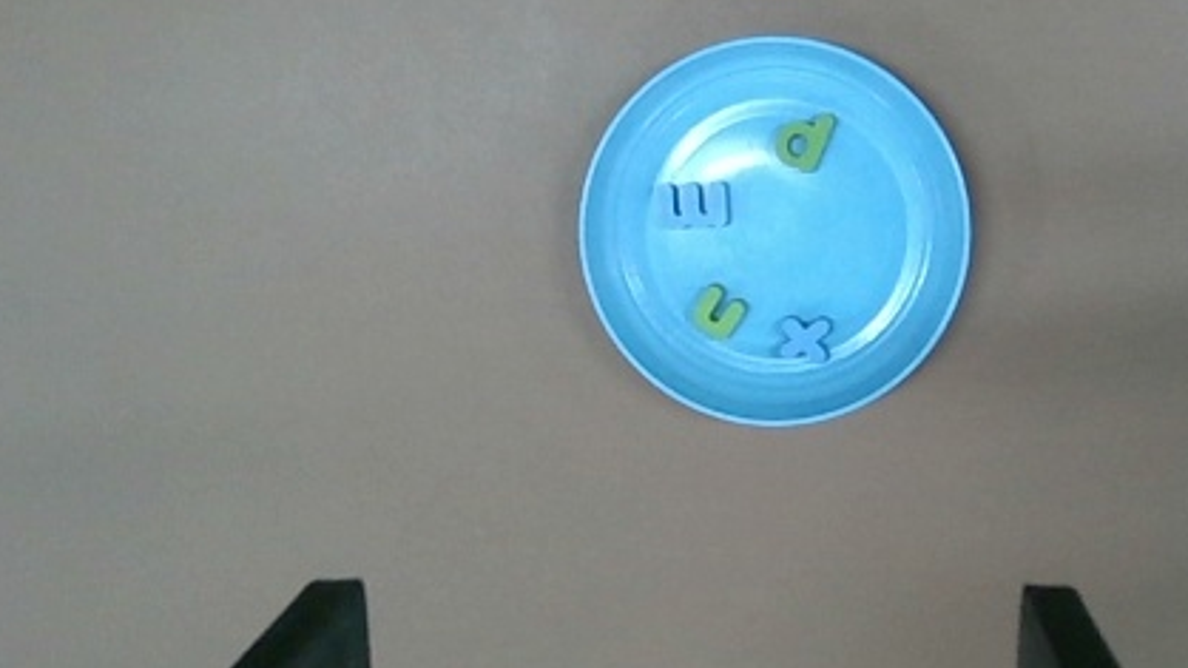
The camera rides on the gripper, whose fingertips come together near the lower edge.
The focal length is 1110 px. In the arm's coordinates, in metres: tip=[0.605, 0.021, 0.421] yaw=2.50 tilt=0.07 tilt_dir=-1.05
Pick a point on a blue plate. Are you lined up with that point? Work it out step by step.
Blue plate: pixel (774, 197)
Spot straight below the gripper: (799, 301)
Gap right in the image ≈ -0.012 m
Gap up in the image ≈ 0.056 m
Image right, in the arm's axes = (cos(yaw), sin(yaw)) = (cos(2.50), sin(2.50)) = (-0.801, 0.598)
Image up, in the arm's axes = (-sin(yaw), cos(yaw)) = (-0.598, -0.801)
Move = gap right × image right + gap up × image up = -0.012 × (-0.801, 0.598) + 0.056 × (-0.598, -0.801) = (-0.024, -0.052) m
Target = tip + move = (0.605, 0.021) + (-0.024, -0.052) = (0.581, -0.031) m
Length of the move = √((-0.024)² + (-0.052)²) = 0.057 m
Lined up (within 0.02 m)? 0.057 ≥ 0.02, so no
